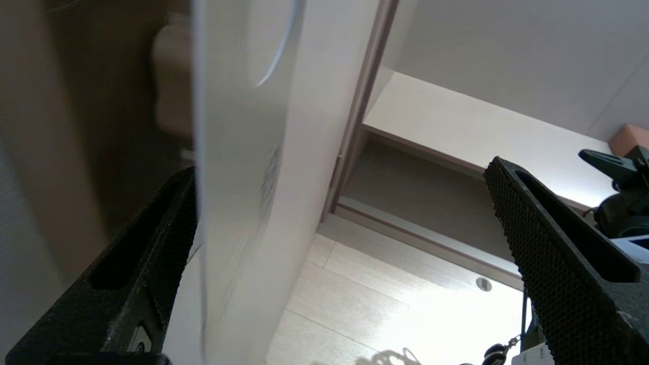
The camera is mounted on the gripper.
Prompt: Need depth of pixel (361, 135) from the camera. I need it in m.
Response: 1.21

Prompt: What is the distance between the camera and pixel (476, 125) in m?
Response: 1.29

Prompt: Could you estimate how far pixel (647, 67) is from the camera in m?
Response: 1.18

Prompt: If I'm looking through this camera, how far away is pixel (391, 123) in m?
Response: 1.20

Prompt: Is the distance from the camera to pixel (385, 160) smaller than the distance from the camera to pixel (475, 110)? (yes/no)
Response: No.

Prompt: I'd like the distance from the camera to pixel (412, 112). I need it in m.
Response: 1.27

